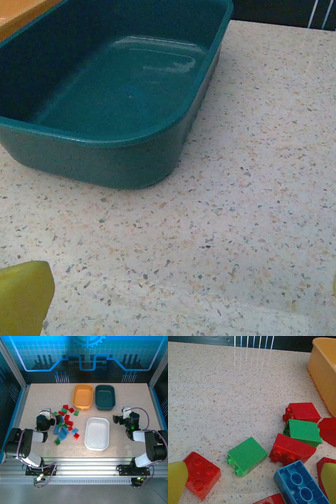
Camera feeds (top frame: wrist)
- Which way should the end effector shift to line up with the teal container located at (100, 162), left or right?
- left
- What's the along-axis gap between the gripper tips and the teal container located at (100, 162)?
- approx. 0.095 m
